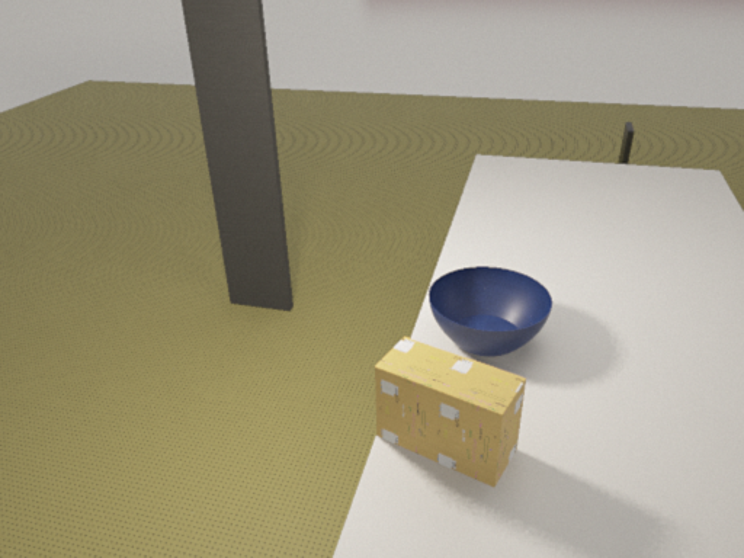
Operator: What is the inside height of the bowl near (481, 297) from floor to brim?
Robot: about 0.10 m
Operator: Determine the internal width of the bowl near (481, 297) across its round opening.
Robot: about 0.25 m
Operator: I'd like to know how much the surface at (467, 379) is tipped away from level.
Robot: about 0 degrees
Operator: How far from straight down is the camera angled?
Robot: about 60 degrees
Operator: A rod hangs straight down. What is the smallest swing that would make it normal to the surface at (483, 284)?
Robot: about 66 degrees
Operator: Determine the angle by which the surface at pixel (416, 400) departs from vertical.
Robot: about 0 degrees
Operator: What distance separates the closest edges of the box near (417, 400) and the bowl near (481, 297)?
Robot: about 0.15 m
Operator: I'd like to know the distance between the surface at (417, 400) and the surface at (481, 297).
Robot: about 0.48 m
